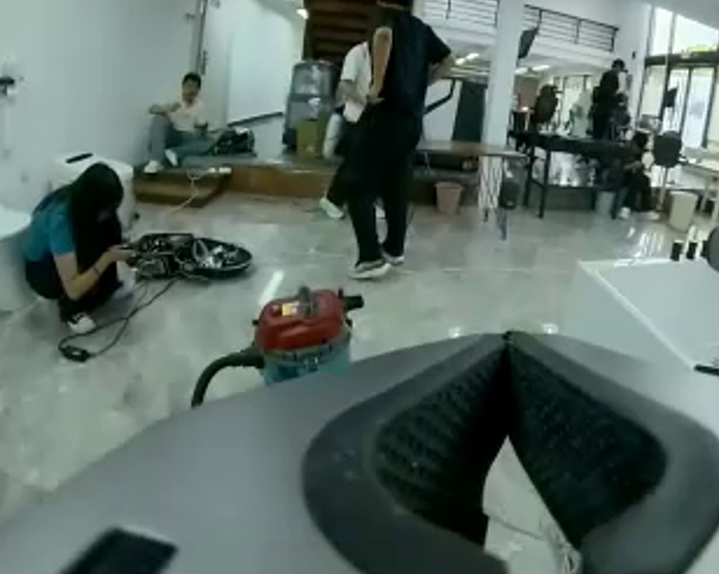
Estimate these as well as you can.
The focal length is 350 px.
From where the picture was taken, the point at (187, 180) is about 11.9 ft away.
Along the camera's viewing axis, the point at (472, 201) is 12.1 ft out.
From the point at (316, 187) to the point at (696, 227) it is 14.4 ft.
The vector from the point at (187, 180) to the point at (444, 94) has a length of 9.4 ft.
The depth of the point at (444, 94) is 11.6 ft.
